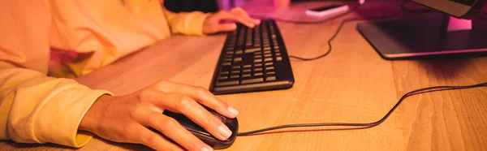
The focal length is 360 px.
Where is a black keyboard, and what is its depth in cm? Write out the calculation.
Position in the image: (252, 61)
Opposite edges: (209, 88), (283, 43)
Size in pixels = sqrt((283 - 209)**2 + (88 - 43)**2) = 87 px
Real size ~ 16.9 cm
Depth = focal length * real size / size in pixels = 360 * 16.9 / 87 = 69.9 cm
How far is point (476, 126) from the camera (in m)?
0.50
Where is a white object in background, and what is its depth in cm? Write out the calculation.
Position in the image: (328, 11)
Opposite edges: (306, 14), (349, 8)
Size in pixels = sqrt((349 - 306)**2 + (14 - 8)**2) = 43 px
Real size ~ 14.1 cm
Depth = focal length * real size / size in pixels = 360 * 14.1 / 43 = 118.0 cm
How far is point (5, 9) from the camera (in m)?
0.68
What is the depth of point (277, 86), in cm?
63.4
